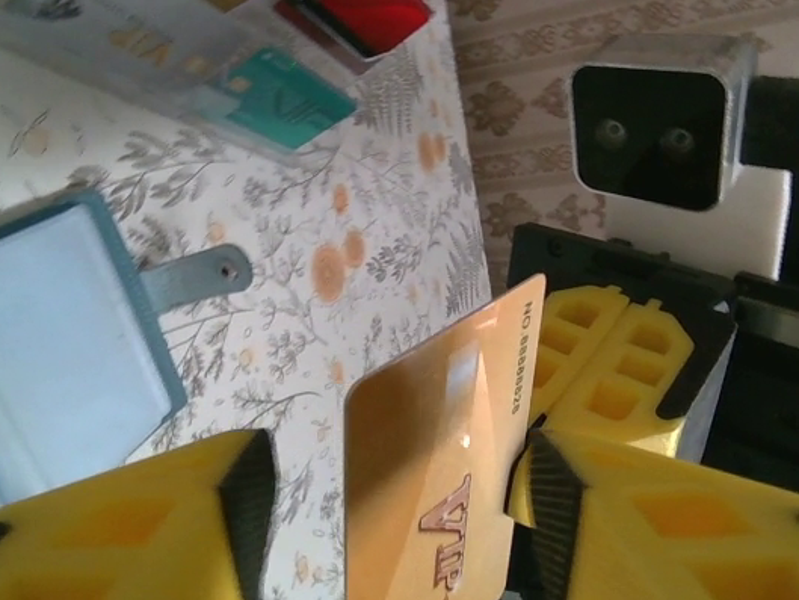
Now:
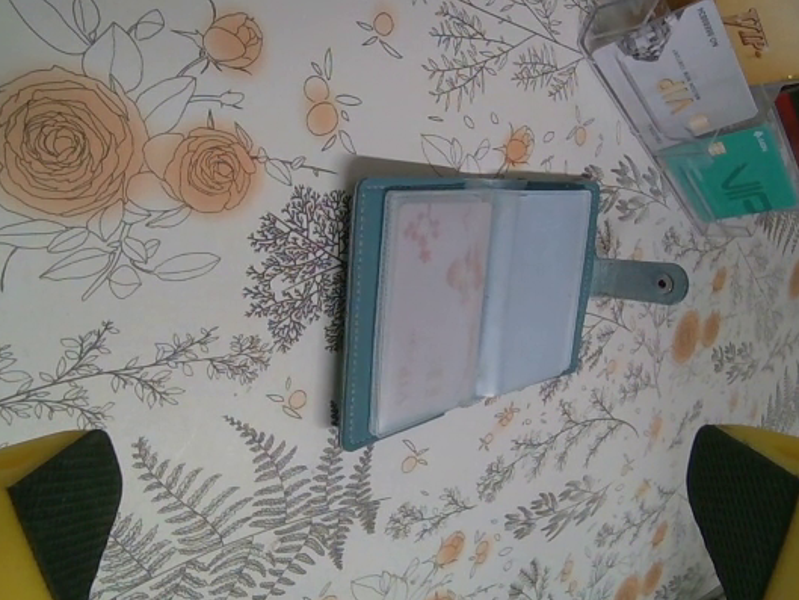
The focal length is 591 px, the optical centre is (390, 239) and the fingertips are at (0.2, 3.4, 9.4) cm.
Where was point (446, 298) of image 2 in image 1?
out of view
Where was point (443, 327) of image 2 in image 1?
out of view
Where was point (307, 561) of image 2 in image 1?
out of view
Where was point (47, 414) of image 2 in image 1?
out of view
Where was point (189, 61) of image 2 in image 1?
out of view
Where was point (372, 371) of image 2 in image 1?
out of view
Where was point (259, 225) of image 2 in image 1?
out of view
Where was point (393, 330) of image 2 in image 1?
out of view
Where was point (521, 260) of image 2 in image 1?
[0, 349]
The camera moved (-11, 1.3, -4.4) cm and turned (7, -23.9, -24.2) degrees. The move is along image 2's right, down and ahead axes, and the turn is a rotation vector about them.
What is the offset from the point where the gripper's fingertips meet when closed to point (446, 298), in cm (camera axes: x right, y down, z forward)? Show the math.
In image 1: out of view, so can't triangulate
Depth ≈ 24.1 cm
Right of the camera = (x - centre x) × depth / focal length = (446 - 390) × 24.1 / 591 = 2.3 cm
Down from the camera = (y - centre y) × depth / focal length = (298 - 239) × 24.1 / 591 = 2.4 cm
Offset = (right, down, depth) - fingertips = (2.3, 2.4, 24.1) - (0.2, 3.4, 9.4) = (2.1, -1.0, 14.7) cm
Would closing now pinch that exact spot? no
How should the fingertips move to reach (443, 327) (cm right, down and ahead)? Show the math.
In image 1: out of view, so can't triangulate
Depth ≈ 24.2 cm
Right of the camera = (x - centre x) × depth / focal length = (443 - 390) × 24.2 / 591 = 2.2 cm
Down from the camera = (y - centre y) × depth / focal length = (327 - 239) × 24.2 / 591 = 3.6 cm
Offset = (right, down, depth) - fingertips = (2.2, 3.6, 24.2) - (0.2, 3.4, 9.4) = (2.0, 0.2, 14.8) cm
Would closing now pinch that exact spot? no
